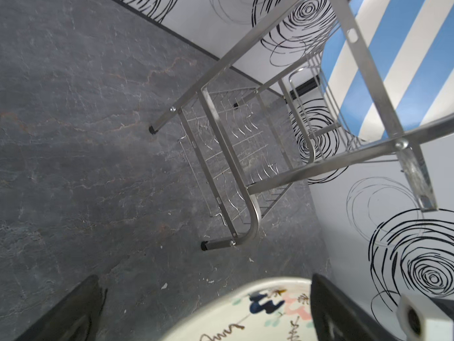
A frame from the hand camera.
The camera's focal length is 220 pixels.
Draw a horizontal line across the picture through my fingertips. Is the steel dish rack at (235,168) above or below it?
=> In the picture, the steel dish rack at (235,168) is above the fingertips.
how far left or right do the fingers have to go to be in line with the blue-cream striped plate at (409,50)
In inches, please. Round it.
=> Looks like 10 in right.
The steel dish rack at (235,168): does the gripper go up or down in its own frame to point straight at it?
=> In the gripper's own frame, the vertical direction toward the steel dish rack at (235,168) is down.
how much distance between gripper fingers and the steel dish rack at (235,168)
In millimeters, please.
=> About 229 mm from the steel dish rack at (235,168).
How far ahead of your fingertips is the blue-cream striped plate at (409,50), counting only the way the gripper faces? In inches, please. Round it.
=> 9 in ahead.
